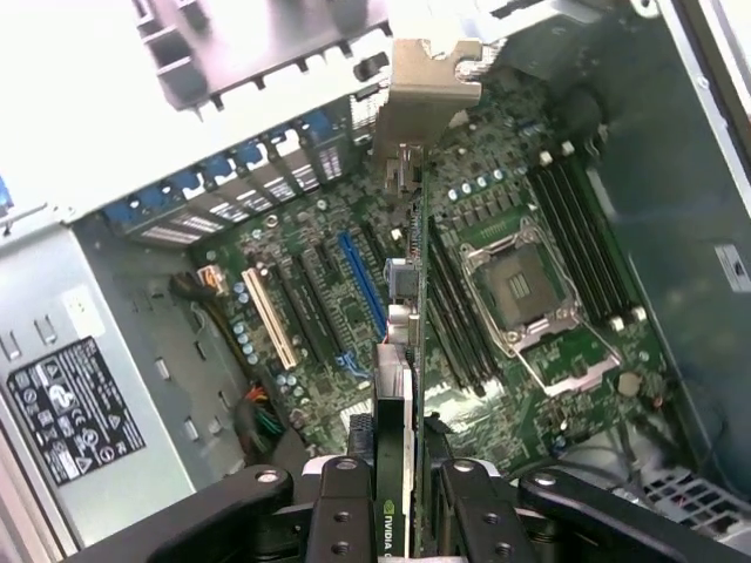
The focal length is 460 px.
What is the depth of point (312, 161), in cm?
30.0
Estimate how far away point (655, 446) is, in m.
0.407
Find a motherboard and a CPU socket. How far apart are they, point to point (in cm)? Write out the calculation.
Motherboard: pixel (546, 354), depth ≈ 38.7 cm
CPU socket: pixel (514, 276), depth ≈ 38.4 cm
Gap across the image ≈ 7.2 cm
Depth gap = 38.7 - 38.4 = 0.3 cm
Distance = sqrt(gap across the image^2 + depth gap^2) = sqrt(7.2^2 + 0.3^2) = 7.2 cm
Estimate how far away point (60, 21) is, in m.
0.391
